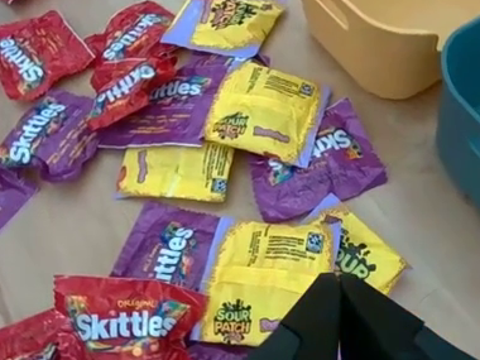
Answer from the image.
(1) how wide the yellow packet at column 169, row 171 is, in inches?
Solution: Probably around 1.4 inches.
